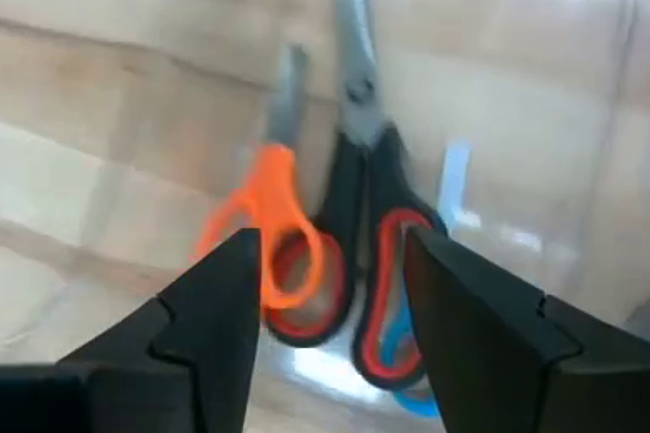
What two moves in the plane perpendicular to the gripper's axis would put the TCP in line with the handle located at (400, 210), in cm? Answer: 3.2 centimetres to the right, 3.8 centimetres down
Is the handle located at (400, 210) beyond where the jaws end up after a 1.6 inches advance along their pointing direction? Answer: yes
